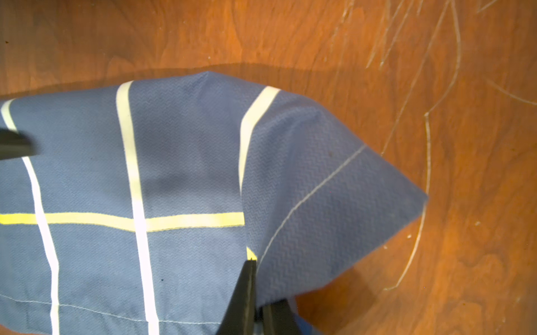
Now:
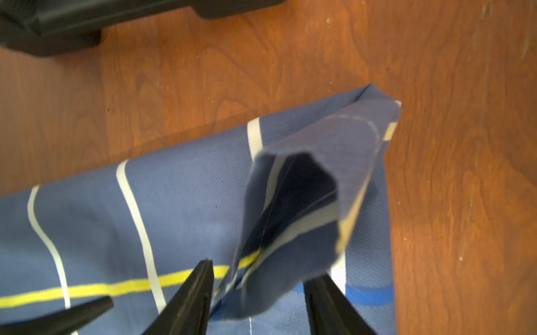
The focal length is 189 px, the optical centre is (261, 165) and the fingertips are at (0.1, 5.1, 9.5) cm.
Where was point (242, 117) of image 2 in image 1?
[129, 76]
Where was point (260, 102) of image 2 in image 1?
[146, 64]
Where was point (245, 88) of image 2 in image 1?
[134, 46]
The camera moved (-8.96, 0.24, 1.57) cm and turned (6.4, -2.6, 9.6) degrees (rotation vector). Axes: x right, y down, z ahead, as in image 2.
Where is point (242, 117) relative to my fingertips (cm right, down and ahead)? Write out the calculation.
In image 1: (129, 76)
Lens distortion: small
With the camera's turn undone = (129, 76) rotated by (-6.4, 2.6, -9.6) degrees = (136, 123)
Shift in x = 136 − 242 = -106 px
Pixels from centre = 136 − 261 = -125 px
Depth = (focal length × move right − pixels from centre × move ahead) / shift = (189 × (-8.96) − (-125) × 1.57) / (-106) = (-1693.44 − (-196.25)) / (-106) = -1497.19 / (-106) = 14.1 cm
Right of the camera ≈ -1.4 cm
Down from the camera ≈ -3.3 cm
From the fingertips = (right, down, depth) − fingertips = (-1.4, -3.3, 14.1) − (0.1, 5.1, 9.5) = (-1.5, -8.4, 4.6) cm
If I closed now, would that point be between the fingertips? no
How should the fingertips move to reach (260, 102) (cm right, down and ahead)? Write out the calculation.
In image 1: (146, 64)
Lens distortion: small
With the camera's turn undone = (146, 64) rotated by (-6.4, 2.6, -9.6) degrees = (150, 110)
Shift in x = 150 − 260 = -110 px
Pixels from centre = 150 − 261 = -111 px
Depth = (focal length × move right − pixels from centre × move ahead) / shift = (189 × (-8.96) − (-111) × 1.57) / (-110) = (-1693.44 − (-174.27)) / (-110) = -1519.17 / (-110) = 13.8 cm
Right of the camera ≈ -0.1 cm
Down from the camera ≈ -4.3 cm
From the fingertips = (right, down, depth) − fingertips = (-0.1, -4.3, 13.8) − (0.1, 5.1, 9.5) = (-0.2, -9.4, 4.3) cm
If I closed now, would that point be between the fingertips? no
